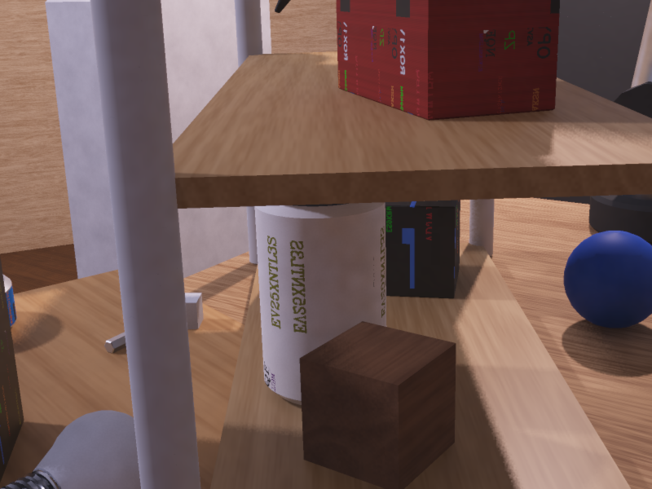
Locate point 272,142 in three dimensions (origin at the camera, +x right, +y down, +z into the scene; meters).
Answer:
(-0.020, -0.039, 0.333)

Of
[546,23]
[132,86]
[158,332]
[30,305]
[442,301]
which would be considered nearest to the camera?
[132,86]

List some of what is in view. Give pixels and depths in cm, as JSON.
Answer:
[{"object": "ball", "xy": [610, 279], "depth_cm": 57.2}, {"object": "cube", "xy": [378, 403], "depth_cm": 39.4}]

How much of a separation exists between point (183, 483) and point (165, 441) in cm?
1.8

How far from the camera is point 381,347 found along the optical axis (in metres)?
0.42

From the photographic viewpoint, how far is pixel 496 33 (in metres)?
0.37

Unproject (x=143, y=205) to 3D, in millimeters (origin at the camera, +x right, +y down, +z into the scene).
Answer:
(-56, -12, 270)

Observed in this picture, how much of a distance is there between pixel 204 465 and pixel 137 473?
0.213ft

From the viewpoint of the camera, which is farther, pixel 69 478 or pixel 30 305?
pixel 30 305

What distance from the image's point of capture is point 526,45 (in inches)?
14.72

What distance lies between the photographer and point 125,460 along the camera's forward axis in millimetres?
384

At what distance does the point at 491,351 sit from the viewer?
54.6cm

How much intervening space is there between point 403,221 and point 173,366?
0.36 meters

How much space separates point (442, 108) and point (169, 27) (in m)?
1.45

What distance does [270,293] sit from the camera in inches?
18.54

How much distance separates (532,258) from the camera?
2.483 ft

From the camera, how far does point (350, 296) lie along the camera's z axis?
460 millimetres

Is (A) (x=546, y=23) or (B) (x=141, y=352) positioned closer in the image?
(B) (x=141, y=352)
